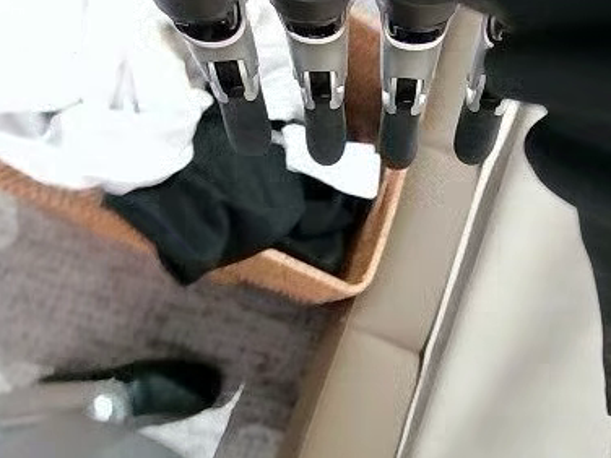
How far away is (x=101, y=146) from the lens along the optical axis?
1.297ft

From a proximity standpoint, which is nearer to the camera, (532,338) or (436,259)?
(532,338)

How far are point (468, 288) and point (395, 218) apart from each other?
4.00 inches

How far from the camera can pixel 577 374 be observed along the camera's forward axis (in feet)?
1.100

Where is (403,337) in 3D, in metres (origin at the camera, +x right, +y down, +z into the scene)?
(0.090, 0.099, 0.450)

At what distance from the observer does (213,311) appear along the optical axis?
64.6 cm

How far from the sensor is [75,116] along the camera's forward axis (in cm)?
40.2

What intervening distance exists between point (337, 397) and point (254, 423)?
0.760 ft

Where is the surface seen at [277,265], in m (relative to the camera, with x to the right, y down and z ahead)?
(-0.025, 0.032, 0.449)

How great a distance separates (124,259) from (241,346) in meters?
0.177

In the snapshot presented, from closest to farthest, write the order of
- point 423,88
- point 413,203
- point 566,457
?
point 423,88 < point 566,457 < point 413,203

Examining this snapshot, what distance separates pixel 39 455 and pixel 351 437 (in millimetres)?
247

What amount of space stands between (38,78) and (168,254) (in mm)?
157

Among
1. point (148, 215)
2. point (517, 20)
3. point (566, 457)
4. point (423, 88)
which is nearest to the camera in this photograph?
point (517, 20)

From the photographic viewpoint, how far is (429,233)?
48.7cm

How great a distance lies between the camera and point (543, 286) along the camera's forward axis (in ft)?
1.285

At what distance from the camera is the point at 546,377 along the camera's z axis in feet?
1.141

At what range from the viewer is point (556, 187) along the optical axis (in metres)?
0.061

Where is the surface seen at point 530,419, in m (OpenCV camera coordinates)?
(0.159, 0.135, 0.339)

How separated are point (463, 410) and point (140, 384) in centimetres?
36.5

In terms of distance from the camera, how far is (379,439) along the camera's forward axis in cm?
41.7

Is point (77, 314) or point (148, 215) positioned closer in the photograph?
point (148, 215)

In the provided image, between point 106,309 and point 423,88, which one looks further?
point 106,309
